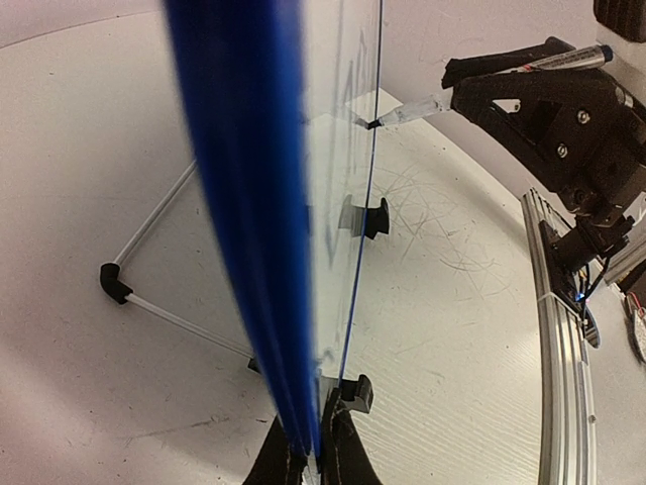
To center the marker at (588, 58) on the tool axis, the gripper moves 13cm right and 12cm up.
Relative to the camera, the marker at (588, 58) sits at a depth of 11cm.
